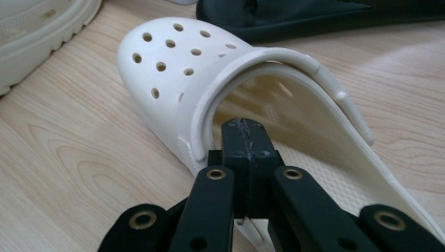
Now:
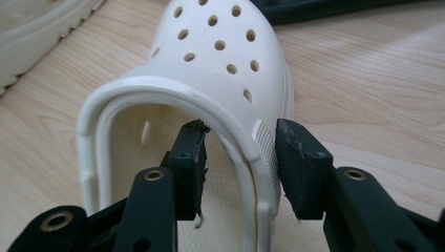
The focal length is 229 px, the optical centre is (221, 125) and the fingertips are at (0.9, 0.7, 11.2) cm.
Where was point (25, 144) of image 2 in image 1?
[14, 151]
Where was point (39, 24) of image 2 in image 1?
[32, 39]
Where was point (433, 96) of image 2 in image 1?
[391, 115]
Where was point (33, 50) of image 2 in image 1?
[26, 63]
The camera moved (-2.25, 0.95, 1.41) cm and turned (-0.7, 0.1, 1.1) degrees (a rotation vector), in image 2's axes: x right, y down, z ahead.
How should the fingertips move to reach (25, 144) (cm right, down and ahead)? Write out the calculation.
Match in image 1: (14, 151)
Lens distortion: small
Without the rotation = (14, 151) rotated by (0.7, -0.1, -1.1) degrees = (14, 152)
Shift in x = 14 - 25 = -11 px
Pixels from centre = 14 - 221 = -207 px
Depth = (focal length * move right - pixels from centre * move ahead) / shift = (229 * (-2.25) - (-207) * 1.41) / (-11) = (-515.25 - (-291.87)) / (-11) = -223.38 / (-11) = 20.3 cm
Right of the camera ≈ -17.6 cm
Down from the camera ≈ 1.7 cm
From the fingertips = (right, down, depth) - fingertips = (-17.6, 1.7, 20.3) - (0.9, 0.7, 11.2) = (-18.5, 1.0, 9.1) cm
Is that point where the fingertips would close? no
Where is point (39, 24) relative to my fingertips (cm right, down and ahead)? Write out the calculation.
Match in image 1: (32, 39)
Lens distortion: small
Without the rotation = (32, 39) rotated by (0.7, -0.1, -1.1) degrees = (29, 39)
Shift in y = 39 - 24 = 15 px
Pixels from centre = 39 - 125 = -86 px
Depth = (focal length * move down - pixels from centre * move ahead) / shift = (229 * 0.95 - (-86) * 1.41) / 15 = (217.55 - (-121.26)) / 15 = 338.81 / 15 = 22.6 cm
Right of the camera ≈ -18.2 cm
Down from the camera ≈ -10.1 cm
From the fingertips = (right, down, depth) - fingertips = (-18.2, -10.1, 22.6) - (0.9, 0.7, 11.2) = (-19.1, -10.8, 11.4) cm
Is that point where the fingertips would close? no
